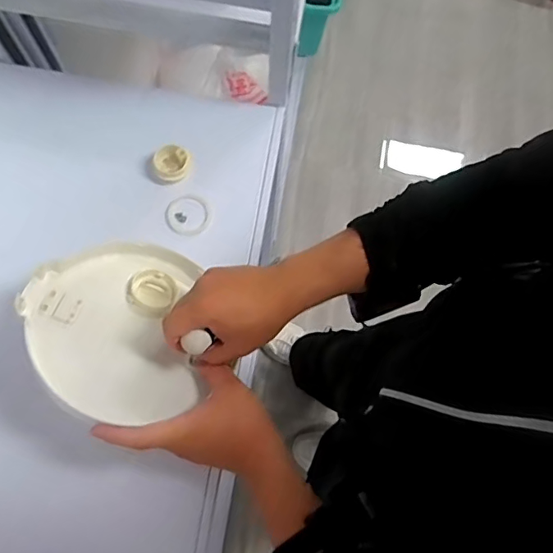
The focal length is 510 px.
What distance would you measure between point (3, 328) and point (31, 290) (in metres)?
0.141

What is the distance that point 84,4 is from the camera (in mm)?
610

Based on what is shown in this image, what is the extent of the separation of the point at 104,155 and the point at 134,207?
0.086 meters

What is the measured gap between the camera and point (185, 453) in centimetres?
48.0

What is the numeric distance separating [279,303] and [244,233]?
338 mm

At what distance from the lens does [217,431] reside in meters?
0.467

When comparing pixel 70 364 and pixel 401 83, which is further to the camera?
pixel 401 83

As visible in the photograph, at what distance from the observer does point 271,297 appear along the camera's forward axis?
469 mm

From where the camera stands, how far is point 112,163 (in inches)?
29.23

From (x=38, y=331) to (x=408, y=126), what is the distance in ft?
5.763

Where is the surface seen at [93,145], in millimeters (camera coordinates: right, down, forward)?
(-260, -186, 728)

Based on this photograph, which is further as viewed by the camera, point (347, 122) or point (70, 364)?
point (347, 122)

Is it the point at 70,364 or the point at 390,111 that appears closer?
the point at 70,364

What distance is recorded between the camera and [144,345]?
0.536 meters

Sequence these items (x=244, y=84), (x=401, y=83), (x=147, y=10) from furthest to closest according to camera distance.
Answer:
(x=401, y=83) > (x=244, y=84) > (x=147, y=10)

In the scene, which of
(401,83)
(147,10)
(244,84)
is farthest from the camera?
(401,83)

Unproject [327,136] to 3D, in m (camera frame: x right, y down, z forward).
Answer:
(0.187, -0.510, 1.873)

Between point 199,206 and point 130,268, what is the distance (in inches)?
4.62

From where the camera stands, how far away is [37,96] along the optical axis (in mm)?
689

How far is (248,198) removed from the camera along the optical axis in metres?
0.769

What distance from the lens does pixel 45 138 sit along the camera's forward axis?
28.01 inches

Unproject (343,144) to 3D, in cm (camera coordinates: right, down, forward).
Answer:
(24.9, -49.1, 191.5)

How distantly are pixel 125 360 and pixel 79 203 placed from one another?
340 mm
